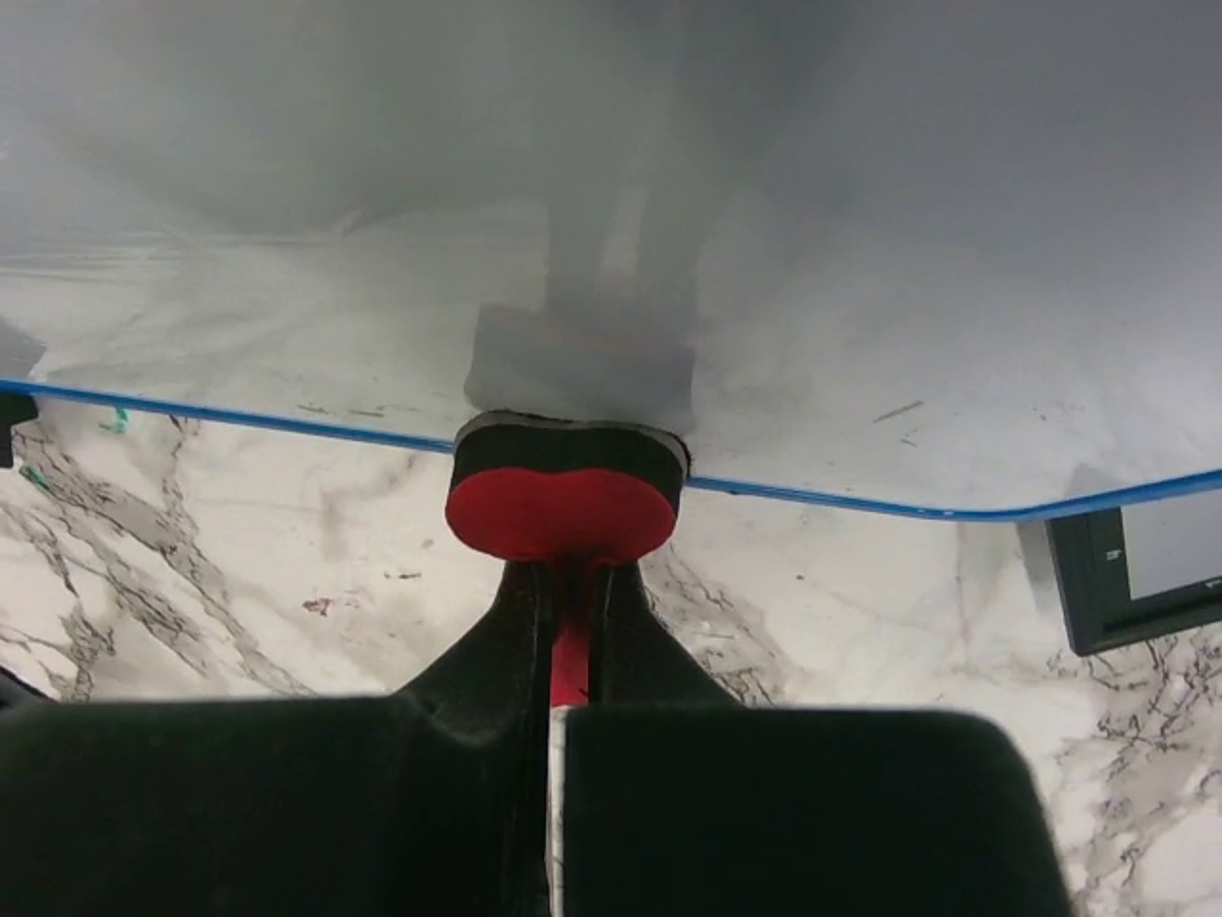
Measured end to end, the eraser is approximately 3 cm.
